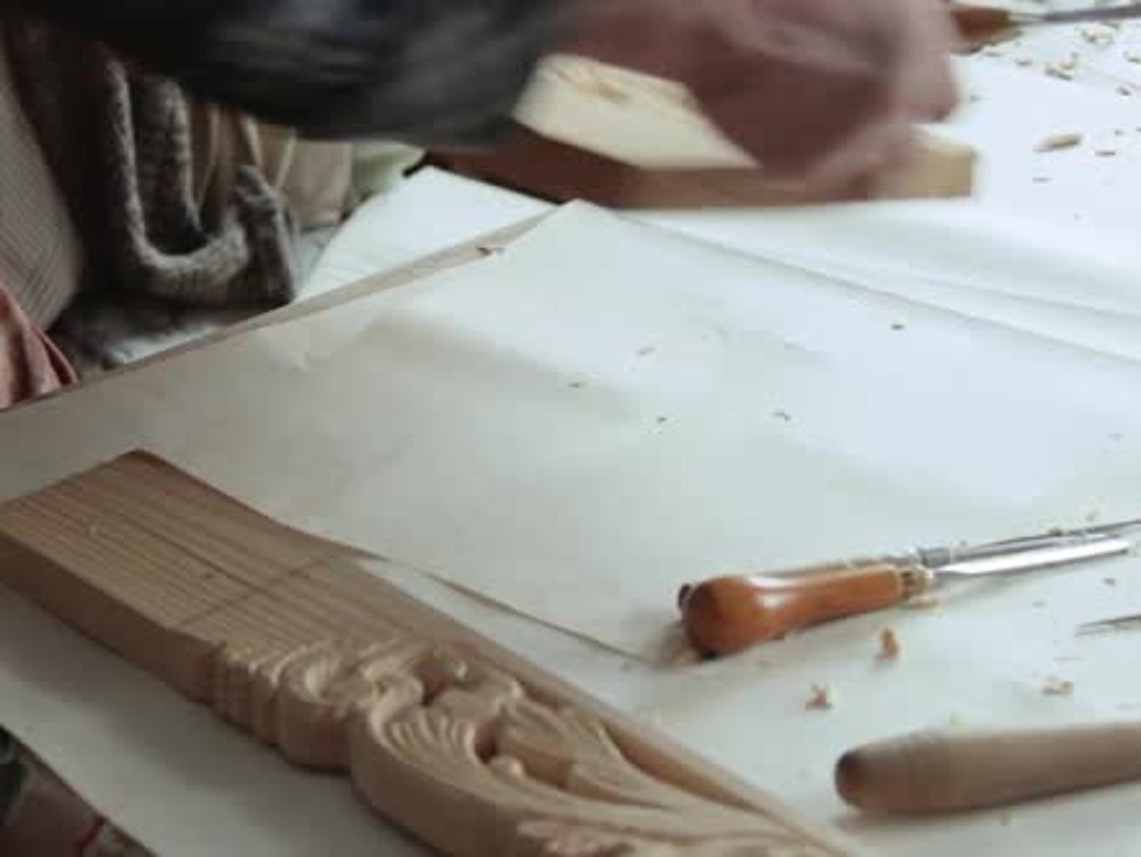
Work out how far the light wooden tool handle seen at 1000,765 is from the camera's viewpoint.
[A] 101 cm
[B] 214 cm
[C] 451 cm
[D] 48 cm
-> A
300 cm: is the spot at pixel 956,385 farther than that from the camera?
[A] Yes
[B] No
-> B
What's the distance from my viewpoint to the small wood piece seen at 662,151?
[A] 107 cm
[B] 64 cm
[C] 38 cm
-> A
